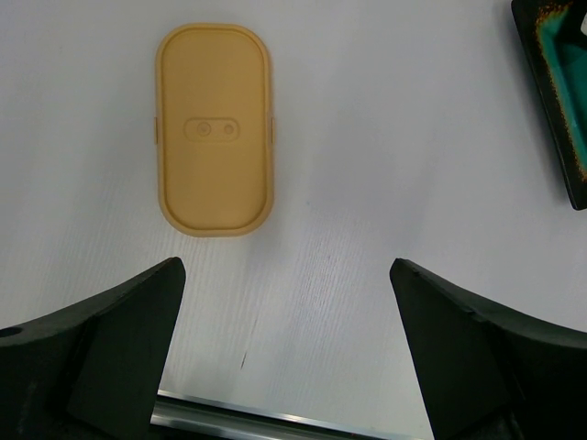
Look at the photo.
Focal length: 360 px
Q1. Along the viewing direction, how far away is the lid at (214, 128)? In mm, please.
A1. 313 mm

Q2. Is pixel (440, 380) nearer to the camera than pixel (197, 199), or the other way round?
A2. pixel (440, 380)

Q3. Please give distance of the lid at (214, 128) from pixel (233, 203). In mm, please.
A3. 67 mm

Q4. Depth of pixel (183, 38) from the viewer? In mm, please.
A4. 310 mm

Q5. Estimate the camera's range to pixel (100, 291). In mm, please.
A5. 311 mm

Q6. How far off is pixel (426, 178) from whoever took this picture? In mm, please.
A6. 339 mm

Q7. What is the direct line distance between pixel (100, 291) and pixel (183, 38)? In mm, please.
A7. 233 mm

